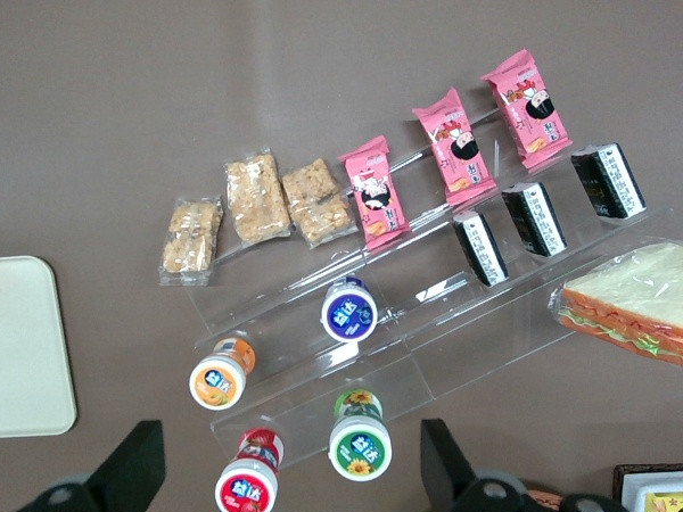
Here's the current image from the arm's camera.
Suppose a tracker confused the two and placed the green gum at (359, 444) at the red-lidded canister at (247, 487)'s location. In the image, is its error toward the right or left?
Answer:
left
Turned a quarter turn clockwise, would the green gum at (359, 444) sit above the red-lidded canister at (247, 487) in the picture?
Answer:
no
